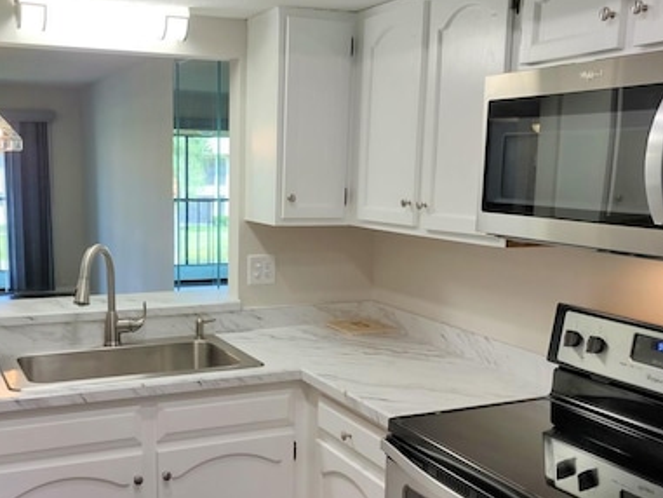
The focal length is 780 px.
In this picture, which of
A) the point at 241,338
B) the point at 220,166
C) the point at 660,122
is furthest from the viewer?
the point at 220,166

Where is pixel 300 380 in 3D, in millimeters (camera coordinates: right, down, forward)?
(-101, 421, 2466)

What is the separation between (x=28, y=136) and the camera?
21.2 ft

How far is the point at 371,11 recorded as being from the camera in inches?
105

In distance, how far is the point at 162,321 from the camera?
284 centimetres

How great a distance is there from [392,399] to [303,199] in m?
0.88

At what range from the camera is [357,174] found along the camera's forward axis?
2743mm

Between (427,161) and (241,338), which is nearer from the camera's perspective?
(427,161)

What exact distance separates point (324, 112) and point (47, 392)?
132 centimetres

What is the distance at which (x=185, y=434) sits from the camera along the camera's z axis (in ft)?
7.59

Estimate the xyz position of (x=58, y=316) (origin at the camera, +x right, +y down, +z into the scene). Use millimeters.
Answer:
(-956, 233, 2639)

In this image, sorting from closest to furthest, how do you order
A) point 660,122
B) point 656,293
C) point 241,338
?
point 660,122 → point 656,293 → point 241,338

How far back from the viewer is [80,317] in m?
2.69

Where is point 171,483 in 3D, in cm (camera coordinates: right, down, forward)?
(-49, 72, 230)

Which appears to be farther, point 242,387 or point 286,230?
point 286,230

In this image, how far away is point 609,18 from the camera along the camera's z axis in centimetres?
177

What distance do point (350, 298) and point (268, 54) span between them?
1034 millimetres

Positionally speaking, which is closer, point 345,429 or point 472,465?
point 472,465

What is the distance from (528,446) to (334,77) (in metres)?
1.46

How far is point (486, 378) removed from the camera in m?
2.41

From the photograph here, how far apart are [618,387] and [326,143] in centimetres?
127

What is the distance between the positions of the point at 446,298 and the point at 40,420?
1.44m

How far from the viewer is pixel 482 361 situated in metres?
2.59
